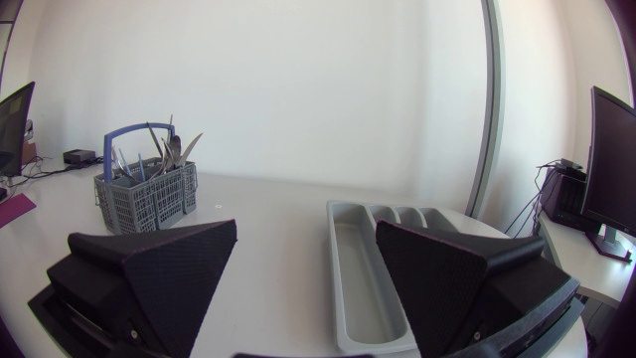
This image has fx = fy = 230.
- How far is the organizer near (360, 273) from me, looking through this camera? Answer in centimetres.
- The camera is 34.2 cm from the organizer near (360, 273).
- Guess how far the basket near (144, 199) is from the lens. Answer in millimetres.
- The basket near (144, 199) sits about 325 mm away.
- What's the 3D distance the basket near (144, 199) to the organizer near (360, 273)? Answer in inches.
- roughly 15.7 in
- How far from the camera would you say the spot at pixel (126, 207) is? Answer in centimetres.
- About 29.9 cm.
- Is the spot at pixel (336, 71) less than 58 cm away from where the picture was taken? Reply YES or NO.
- NO
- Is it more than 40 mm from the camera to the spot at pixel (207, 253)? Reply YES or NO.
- YES
